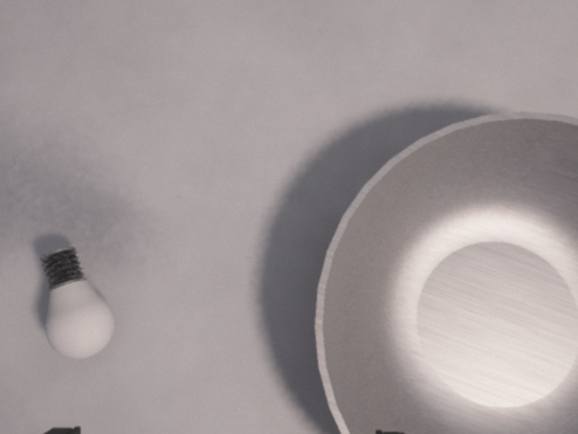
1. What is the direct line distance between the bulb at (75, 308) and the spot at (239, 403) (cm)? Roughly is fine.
9 cm
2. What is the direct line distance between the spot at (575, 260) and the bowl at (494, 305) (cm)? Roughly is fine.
5 cm
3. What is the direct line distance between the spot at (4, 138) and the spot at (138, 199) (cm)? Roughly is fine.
8 cm
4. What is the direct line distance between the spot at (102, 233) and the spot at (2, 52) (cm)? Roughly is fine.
12 cm
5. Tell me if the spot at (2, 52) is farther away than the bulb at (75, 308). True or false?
true
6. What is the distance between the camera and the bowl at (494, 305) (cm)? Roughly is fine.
25 cm
